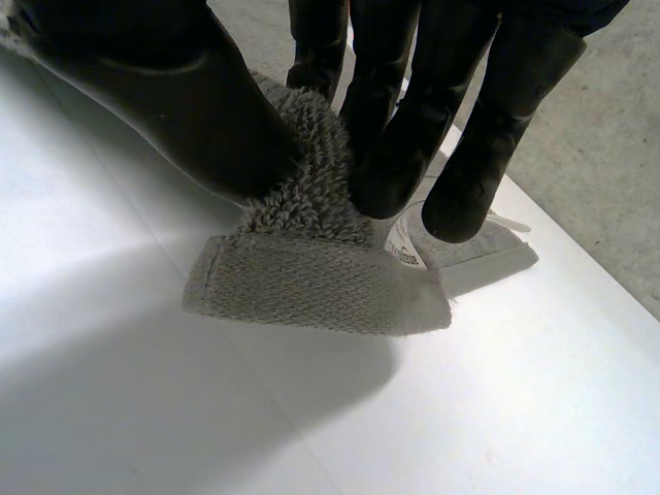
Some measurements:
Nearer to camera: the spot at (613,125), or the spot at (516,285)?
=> the spot at (516,285)
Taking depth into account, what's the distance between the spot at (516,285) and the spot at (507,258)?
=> 36 millimetres
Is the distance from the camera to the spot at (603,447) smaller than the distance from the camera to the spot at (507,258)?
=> yes
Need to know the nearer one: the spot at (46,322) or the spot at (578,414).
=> the spot at (46,322)
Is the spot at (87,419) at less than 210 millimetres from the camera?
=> yes
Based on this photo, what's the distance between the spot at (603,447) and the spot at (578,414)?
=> 21 millimetres
